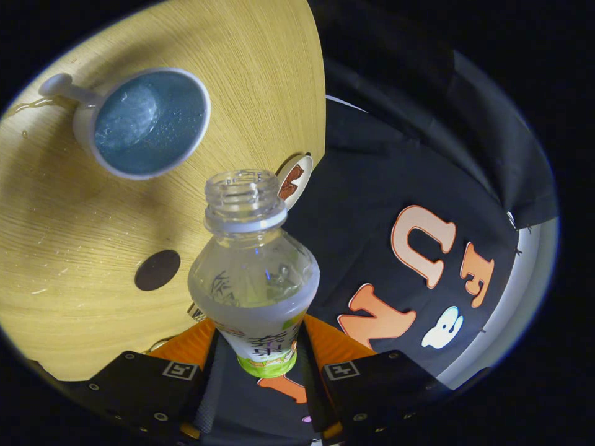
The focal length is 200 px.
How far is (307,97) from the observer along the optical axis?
422mm

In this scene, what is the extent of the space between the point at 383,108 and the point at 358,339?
1084 mm

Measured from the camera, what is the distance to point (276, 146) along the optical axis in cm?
45.2

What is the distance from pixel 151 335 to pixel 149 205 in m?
0.46

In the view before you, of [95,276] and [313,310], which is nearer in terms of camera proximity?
[95,276]

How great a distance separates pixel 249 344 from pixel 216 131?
0.31m

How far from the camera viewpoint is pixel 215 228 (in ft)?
0.24

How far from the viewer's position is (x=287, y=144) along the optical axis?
48.7cm

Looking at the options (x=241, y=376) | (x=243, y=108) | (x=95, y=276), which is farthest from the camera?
(x=241, y=376)

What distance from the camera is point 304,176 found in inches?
25.16

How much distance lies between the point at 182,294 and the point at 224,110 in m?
0.49

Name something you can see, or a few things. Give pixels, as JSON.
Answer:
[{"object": "white cup", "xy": [144, 124]}, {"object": "wooden bench", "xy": [48, 248]}, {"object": "clear uncapped plastic bottle", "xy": [253, 272]}]

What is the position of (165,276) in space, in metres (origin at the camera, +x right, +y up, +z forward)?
(-0.265, -0.126, 0.338)

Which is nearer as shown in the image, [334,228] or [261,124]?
[261,124]

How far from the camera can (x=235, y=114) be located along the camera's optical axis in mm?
276

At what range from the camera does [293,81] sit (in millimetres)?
327

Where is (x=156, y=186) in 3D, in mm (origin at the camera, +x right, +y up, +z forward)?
(-187, 61, 223)

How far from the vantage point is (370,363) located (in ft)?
0.23
